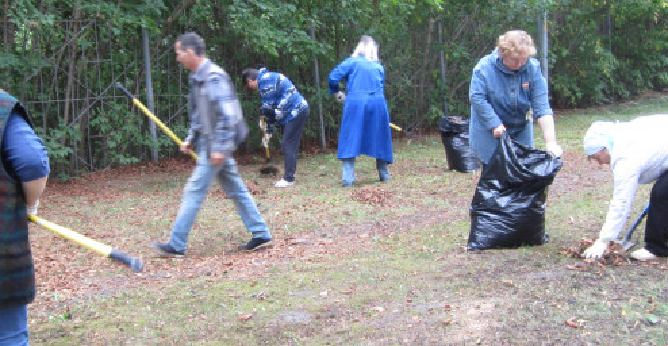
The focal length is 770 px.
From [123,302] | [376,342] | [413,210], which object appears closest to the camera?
[376,342]

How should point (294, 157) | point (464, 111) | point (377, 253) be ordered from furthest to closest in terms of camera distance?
1. point (464, 111)
2. point (294, 157)
3. point (377, 253)

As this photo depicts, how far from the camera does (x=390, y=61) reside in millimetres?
13960

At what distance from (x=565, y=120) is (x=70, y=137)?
10.2 metres

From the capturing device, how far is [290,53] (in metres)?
12.2

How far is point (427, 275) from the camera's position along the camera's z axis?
5336 mm

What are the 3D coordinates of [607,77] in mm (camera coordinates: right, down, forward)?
(6407, -2233, 18342)

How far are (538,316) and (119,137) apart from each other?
25.1 feet

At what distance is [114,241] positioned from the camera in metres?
6.73

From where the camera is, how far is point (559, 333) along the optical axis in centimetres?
409

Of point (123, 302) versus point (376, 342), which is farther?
point (123, 302)

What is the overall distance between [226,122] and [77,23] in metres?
5.14

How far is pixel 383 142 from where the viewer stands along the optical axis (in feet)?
31.3

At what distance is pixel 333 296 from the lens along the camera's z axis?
493 centimetres

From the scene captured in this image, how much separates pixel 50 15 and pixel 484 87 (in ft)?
18.7

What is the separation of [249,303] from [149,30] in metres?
6.52

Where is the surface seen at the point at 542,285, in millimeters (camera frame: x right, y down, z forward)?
(1311, 711, 4881)

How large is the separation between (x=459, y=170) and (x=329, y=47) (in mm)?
3580

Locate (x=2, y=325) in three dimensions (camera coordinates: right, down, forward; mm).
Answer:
(-1209, 554, 2721)

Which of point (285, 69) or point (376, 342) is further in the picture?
point (285, 69)

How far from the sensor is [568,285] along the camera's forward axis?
486cm

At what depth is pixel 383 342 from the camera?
408 centimetres

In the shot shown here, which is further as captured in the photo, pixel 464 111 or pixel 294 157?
pixel 464 111
